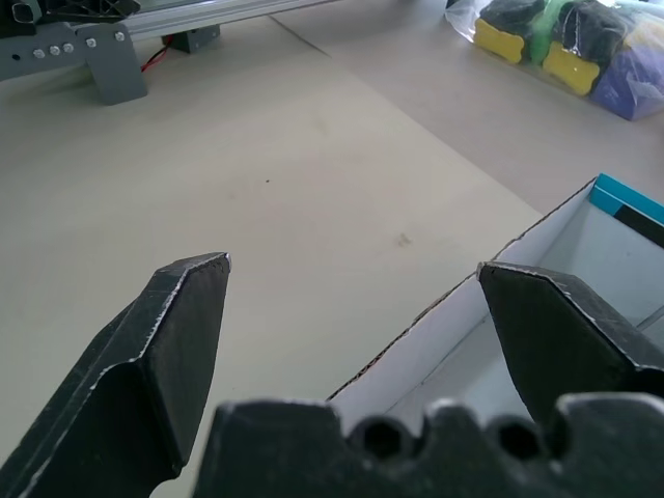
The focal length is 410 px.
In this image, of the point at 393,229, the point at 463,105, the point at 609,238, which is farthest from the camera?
the point at 463,105

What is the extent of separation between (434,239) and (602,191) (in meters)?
0.110

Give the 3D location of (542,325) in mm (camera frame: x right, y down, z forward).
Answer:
(41, 15, 78)

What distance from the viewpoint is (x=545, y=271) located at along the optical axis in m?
0.083

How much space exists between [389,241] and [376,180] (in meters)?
0.065

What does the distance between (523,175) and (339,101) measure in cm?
18.4

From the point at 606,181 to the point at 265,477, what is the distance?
8.62 inches

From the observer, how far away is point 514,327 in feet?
0.291

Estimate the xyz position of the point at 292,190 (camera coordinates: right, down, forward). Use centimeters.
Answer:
(-2.7, -4.3, 31.6)

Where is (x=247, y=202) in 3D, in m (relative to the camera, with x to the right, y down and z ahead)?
(-0.059, -0.032, 0.303)

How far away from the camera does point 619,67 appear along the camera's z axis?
0.404 metres

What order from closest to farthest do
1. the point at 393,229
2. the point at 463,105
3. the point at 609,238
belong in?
1. the point at 609,238
2. the point at 393,229
3. the point at 463,105

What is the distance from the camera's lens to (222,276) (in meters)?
0.100

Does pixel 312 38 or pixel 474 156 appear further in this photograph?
pixel 312 38

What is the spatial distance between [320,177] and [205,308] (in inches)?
9.94

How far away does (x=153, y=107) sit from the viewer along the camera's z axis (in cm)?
37.4

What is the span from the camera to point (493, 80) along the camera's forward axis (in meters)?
0.453

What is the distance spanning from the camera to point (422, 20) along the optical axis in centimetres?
54.9

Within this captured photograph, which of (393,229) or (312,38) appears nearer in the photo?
(393,229)

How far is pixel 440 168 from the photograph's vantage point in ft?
1.135

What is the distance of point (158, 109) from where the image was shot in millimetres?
374

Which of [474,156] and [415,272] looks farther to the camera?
[474,156]
